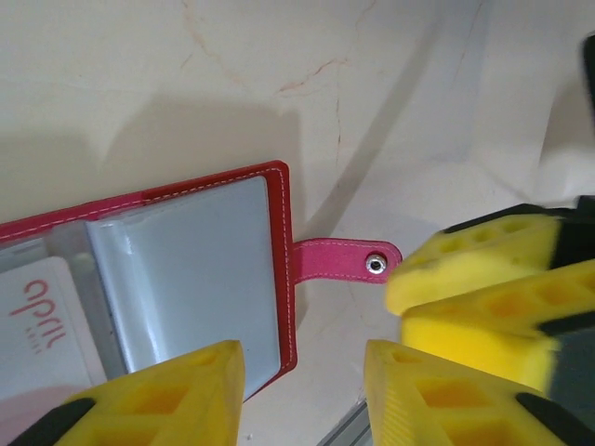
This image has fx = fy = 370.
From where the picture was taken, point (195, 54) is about 11.2 centimetres away.
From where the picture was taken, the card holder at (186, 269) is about 12.0 centimetres away.
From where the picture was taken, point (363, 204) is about 20.2 centimetres away.
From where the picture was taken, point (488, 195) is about 36.6 centimetres away.
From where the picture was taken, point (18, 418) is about 9.4 centimetres away.
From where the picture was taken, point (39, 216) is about 9.3 centimetres away.
